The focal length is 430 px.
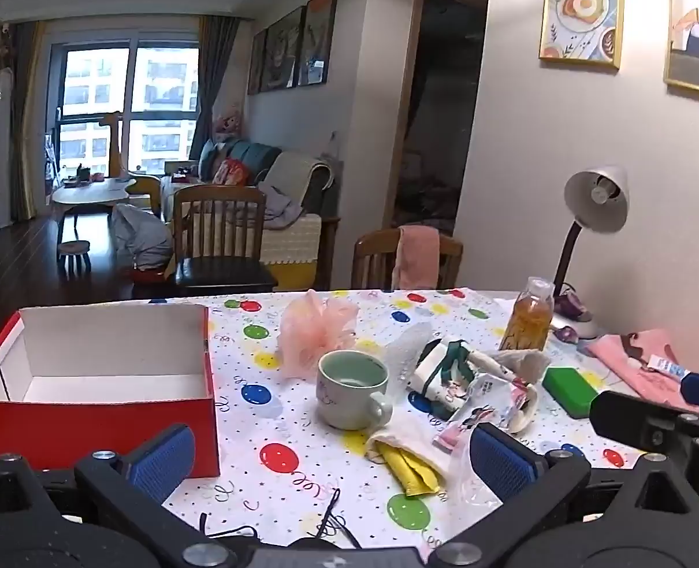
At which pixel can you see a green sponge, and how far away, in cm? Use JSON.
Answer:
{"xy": [572, 390], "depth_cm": 61.8}

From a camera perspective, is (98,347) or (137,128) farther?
(137,128)

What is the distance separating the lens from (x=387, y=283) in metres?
1.501

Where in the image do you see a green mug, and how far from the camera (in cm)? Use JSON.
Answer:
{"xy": [352, 390], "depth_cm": 48.5}

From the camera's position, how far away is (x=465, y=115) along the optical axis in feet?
13.217

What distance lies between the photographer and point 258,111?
392.9 centimetres

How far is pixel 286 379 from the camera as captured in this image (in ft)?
1.986

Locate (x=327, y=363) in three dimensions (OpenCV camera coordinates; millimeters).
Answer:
(-27, 100, 541)

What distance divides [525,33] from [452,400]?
4.067ft

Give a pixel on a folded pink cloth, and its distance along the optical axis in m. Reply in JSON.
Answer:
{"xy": [644, 361], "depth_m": 0.800}

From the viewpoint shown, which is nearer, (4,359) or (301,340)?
(4,359)

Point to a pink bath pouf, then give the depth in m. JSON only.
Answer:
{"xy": [318, 332], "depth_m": 0.606}

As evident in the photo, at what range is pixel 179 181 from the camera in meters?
3.942

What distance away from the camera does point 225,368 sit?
0.610m

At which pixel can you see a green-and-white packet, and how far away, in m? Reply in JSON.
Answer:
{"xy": [445, 372], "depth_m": 0.615}

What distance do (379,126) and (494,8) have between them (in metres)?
1.153

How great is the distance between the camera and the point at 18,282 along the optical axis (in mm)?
2432

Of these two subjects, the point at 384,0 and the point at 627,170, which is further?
the point at 384,0

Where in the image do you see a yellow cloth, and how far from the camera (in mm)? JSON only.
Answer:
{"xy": [407, 459], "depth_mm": 455}

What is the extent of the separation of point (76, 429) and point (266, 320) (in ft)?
1.479

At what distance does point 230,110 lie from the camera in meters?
4.562

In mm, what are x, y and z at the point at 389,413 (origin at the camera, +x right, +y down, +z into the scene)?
(46, 148, 483)

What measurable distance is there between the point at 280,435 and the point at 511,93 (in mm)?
1284
